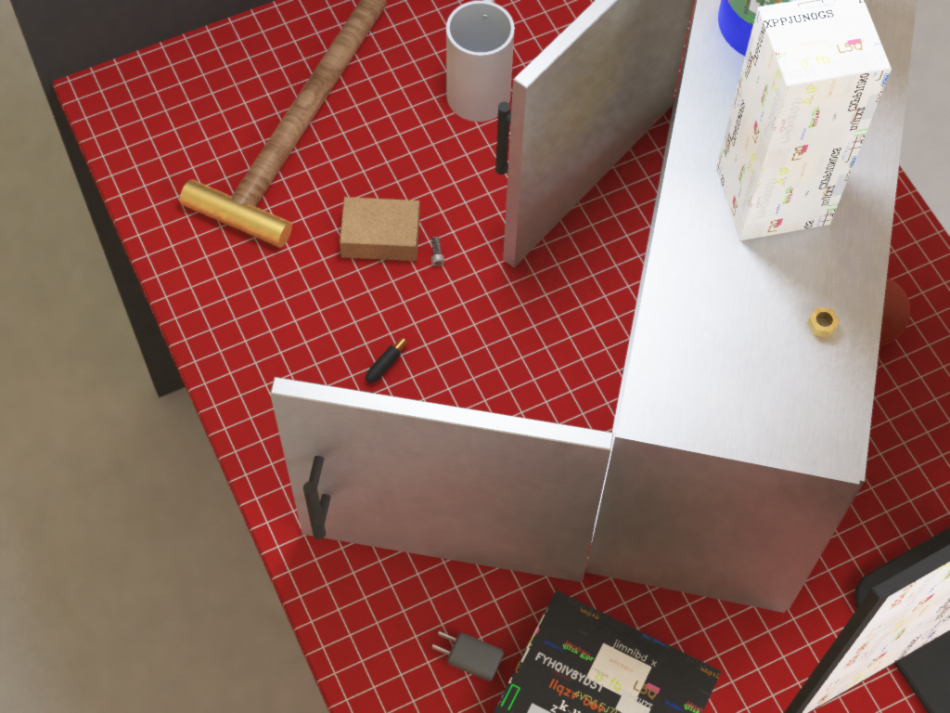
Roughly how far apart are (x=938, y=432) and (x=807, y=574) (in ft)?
0.817

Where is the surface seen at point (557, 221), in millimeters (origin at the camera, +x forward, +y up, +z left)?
(1601, 132, -80)

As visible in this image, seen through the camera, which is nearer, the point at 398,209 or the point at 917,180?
the point at 398,209

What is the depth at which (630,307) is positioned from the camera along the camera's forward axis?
156.7 cm

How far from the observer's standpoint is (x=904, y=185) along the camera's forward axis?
1634 mm

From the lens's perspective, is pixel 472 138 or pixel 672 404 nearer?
pixel 672 404

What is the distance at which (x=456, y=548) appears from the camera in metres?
1.418

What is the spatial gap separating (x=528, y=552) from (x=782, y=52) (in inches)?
19.90

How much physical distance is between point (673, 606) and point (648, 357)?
12.33 inches

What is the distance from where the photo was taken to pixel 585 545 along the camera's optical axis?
135.8 cm

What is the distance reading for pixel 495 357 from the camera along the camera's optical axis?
5.056 ft

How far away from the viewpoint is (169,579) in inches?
87.43

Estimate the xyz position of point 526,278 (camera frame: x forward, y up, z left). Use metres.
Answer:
(1.581, 0.076, -0.050)

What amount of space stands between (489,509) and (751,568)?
227mm

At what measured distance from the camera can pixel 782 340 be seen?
1221 mm

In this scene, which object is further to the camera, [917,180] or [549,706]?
[917,180]

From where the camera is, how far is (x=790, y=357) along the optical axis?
121.5 centimetres
